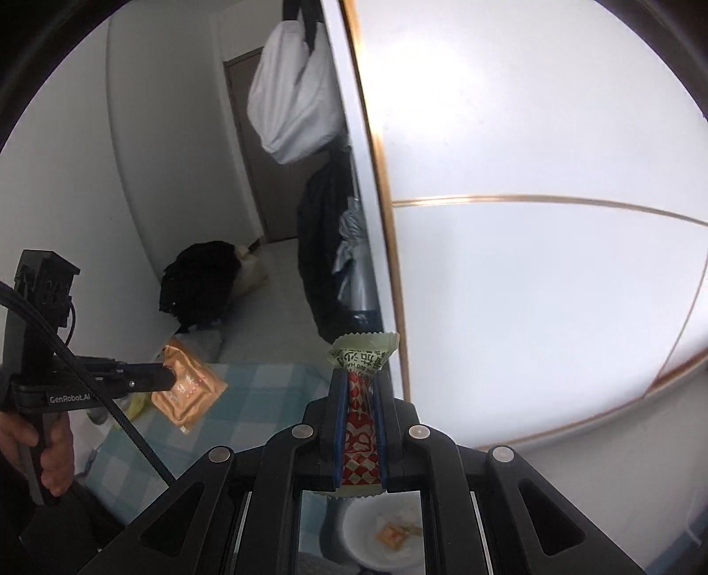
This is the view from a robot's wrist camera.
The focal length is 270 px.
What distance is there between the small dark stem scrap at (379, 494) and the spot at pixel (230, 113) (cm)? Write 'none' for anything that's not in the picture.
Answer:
none
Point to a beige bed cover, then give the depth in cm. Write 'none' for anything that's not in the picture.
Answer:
none
